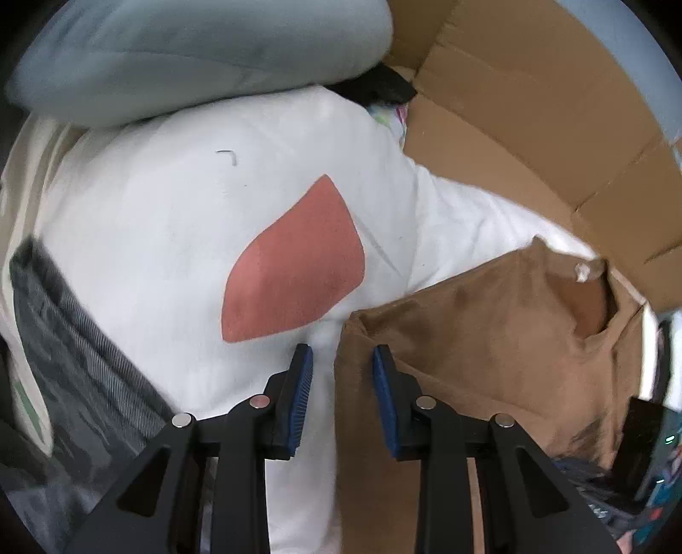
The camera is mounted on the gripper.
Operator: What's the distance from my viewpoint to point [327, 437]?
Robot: 0.113 m
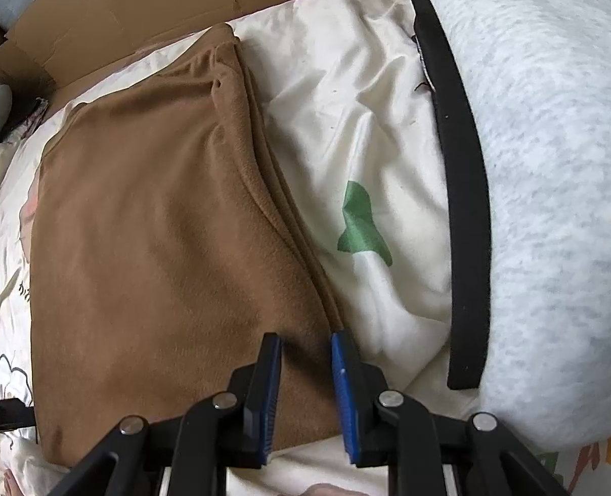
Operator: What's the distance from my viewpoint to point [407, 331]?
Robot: 0.127 m
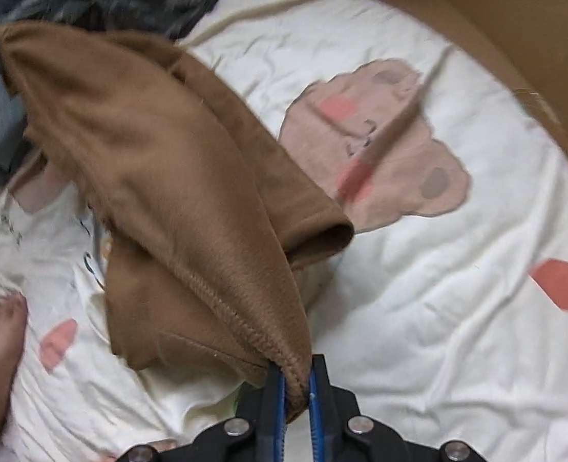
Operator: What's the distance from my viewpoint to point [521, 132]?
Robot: 0.250 m
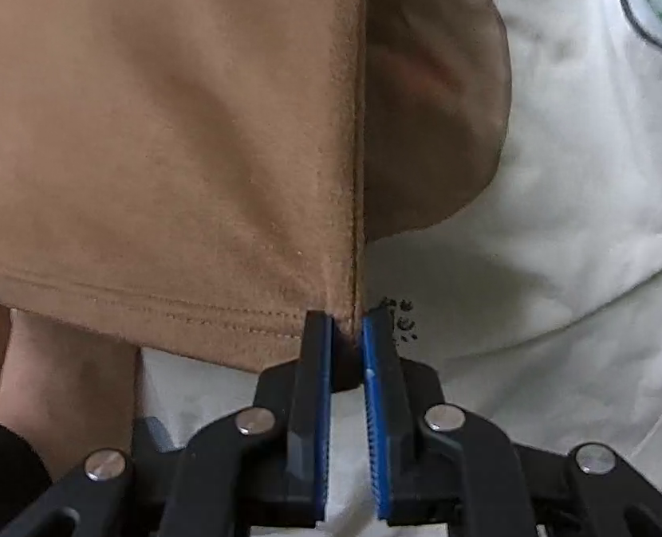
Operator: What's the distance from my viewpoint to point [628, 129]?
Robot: 0.179 m
